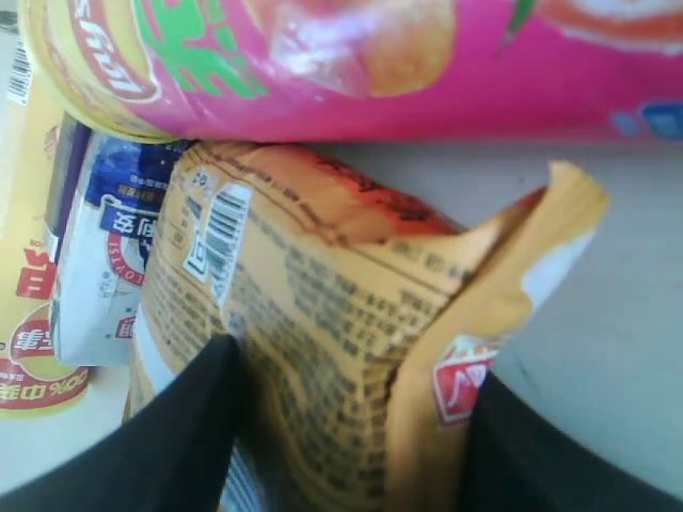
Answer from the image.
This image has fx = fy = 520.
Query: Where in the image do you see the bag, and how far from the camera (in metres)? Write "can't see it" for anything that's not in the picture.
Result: (321,289), 0.086 meters
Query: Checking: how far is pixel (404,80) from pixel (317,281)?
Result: 0.035 meters
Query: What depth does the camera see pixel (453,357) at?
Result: 0.073 meters
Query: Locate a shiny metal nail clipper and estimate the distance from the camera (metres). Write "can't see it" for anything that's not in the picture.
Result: can't see it
